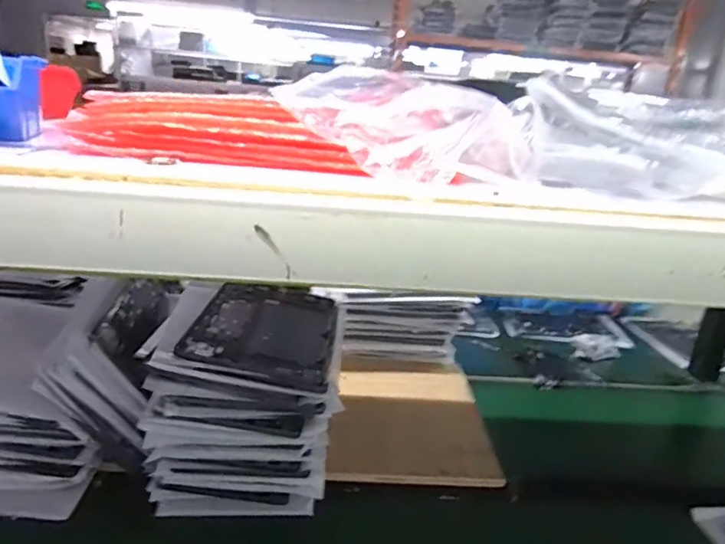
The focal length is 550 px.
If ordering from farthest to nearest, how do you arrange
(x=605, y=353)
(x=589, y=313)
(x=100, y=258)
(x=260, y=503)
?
(x=589, y=313) → (x=605, y=353) → (x=260, y=503) → (x=100, y=258)

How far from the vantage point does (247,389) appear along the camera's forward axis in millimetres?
594

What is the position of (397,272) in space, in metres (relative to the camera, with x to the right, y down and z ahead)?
(0.021, 0.000, 0.329)

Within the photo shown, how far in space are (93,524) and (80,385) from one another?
40.2 centimetres

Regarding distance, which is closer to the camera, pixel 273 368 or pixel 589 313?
pixel 273 368

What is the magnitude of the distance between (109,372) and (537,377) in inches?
30.16

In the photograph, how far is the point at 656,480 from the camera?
0.831 metres

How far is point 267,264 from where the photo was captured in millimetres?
327

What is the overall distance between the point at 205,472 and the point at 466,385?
0.500 m

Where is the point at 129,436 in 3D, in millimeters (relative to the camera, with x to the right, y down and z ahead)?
(-286, 201, 668)

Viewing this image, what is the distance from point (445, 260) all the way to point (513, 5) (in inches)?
103.21

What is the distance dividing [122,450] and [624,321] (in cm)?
117.9

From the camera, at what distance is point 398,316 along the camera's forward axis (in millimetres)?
1047

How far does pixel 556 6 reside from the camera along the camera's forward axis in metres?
2.549

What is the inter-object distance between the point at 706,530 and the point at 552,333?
1.989 ft

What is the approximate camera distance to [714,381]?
105.3 centimetres

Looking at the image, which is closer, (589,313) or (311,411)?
(311,411)

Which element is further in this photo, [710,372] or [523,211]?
[710,372]

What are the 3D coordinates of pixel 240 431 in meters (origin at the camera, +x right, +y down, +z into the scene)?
(-0.141, 0.185, 0.631)

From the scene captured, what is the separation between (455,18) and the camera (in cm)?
266.7

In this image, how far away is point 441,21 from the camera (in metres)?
2.675

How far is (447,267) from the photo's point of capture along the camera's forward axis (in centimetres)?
33.2

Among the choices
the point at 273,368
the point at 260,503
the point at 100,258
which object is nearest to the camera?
the point at 100,258
